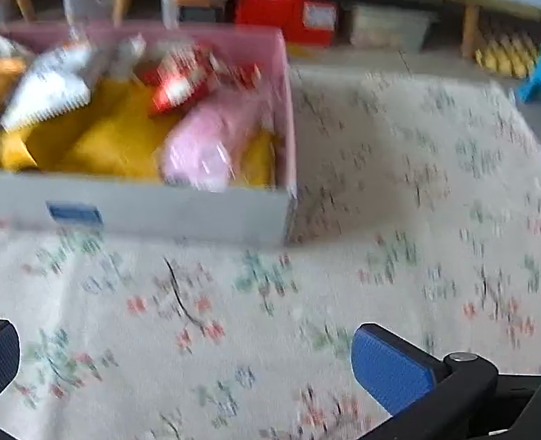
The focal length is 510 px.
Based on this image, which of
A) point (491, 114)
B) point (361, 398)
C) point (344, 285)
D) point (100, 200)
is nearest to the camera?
point (361, 398)

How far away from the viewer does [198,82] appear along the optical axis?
31.4cm

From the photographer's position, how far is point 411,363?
10.5cm

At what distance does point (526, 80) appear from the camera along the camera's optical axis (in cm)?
122.5

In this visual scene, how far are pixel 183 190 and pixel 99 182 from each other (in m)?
0.047

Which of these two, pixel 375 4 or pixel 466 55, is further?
pixel 466 55

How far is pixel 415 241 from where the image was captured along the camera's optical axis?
13.16 inches

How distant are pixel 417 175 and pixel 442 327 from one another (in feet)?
0.443

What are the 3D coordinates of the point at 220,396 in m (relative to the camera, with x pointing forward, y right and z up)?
(0.242, -0.023, -0.087)

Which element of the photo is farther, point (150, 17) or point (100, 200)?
point (150, 17)

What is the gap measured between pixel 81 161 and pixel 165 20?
97.6 centimetres

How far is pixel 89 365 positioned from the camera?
241mm

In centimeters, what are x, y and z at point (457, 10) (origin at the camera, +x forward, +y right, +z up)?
(115.7, 48.7, 51.4)

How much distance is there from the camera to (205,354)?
10.12 inches

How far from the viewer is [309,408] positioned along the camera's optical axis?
0.802ft

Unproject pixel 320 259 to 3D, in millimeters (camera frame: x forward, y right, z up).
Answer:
(312, 31, -24)

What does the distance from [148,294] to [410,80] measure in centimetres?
34.1

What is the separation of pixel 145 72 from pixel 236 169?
0.114 meters

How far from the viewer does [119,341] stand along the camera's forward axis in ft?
0.832

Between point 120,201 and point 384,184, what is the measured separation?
0.192 m

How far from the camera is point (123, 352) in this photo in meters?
0.249

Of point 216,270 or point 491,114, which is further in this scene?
point 491,114

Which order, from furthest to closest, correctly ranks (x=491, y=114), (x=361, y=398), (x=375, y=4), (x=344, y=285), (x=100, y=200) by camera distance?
(x=375, y=4) → (x=491, y=114) → (x=344, y=285) → (x=100, y=200) → (x=361, y=398)
